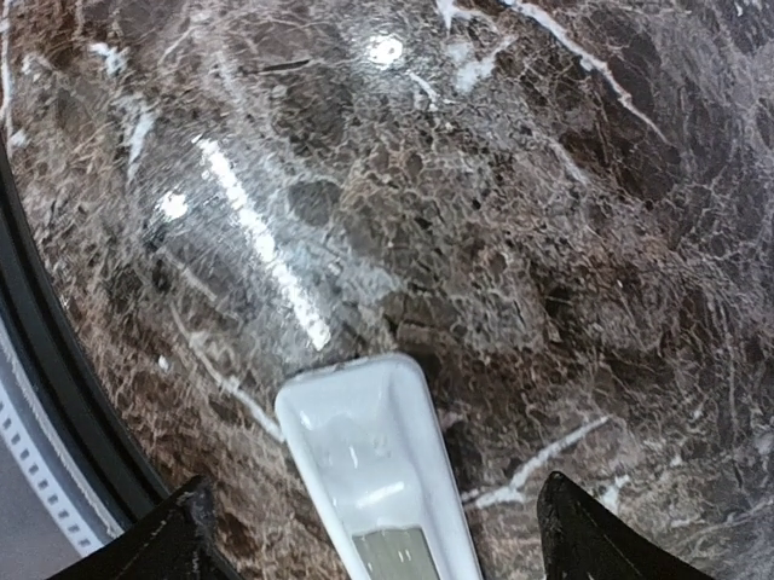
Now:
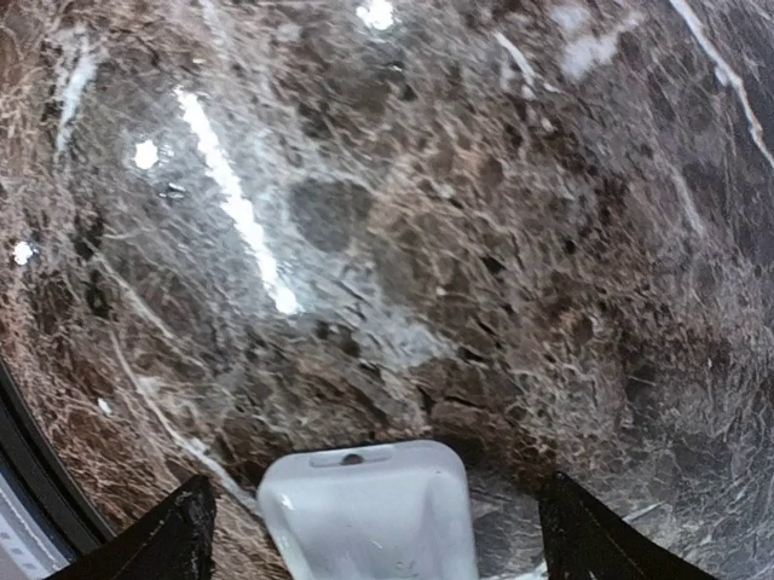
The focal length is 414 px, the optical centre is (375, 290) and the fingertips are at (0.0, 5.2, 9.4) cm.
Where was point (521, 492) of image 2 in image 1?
[479, 402]
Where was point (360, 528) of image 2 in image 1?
[345, 418]
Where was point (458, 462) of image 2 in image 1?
[418, 367]
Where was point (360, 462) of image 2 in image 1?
[343, 368]
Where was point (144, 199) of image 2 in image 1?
[193, 207]
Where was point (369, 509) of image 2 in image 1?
[350, 402]
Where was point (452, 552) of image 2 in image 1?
[418, 435]
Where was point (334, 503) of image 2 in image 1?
[326, 396]
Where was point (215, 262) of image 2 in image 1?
[243, 243]
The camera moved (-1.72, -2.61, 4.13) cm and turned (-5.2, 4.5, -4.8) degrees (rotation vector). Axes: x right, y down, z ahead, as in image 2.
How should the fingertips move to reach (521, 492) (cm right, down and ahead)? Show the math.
Same point in image 1: (479, 402)
Lens distortion: too large to triangulate
Depth by eye ≈ 9.5 cm
Right of the camera ≈ 3.8 cm
Down from the camera ≈ 5.3 cm
Offset = (right, down, depth) − fingertips = (3.8, 5.3, 9.5) − (0.0, 5.2, 9.4) = (3.8, 0.1, 0.1) cm
If I closed now, would that point be between the fingertips? maybe
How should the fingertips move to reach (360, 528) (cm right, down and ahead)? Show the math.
Same point in image 1: (345, 418)
Lens distortion: too large to triangulate
Depth by eye ≈ 7.8 cm
Right of the camera ≈ -0.3 cm
Down from the camera ≈ 5.0 cm
Offset = (right, down, depth) − fingertips = (-0.3, 5.0, 7.8) − (0.0, 5.2, 9.4) = (-0.3, -0.2, -1.6) cm
If I closed now, would that point be between the fingertips? yes
